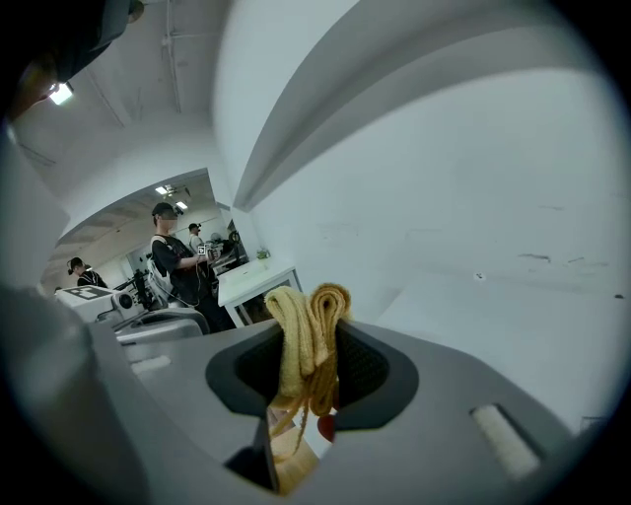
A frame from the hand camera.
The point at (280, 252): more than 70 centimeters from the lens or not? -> yep
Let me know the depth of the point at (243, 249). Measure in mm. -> about 2376 millimeters
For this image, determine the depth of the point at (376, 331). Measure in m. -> about 0.079 meters
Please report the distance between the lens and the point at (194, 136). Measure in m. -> about 1.435 meters
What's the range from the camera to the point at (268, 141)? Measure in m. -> about 0.551 meters
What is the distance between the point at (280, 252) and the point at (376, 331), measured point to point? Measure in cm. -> about 128.9 centimeters
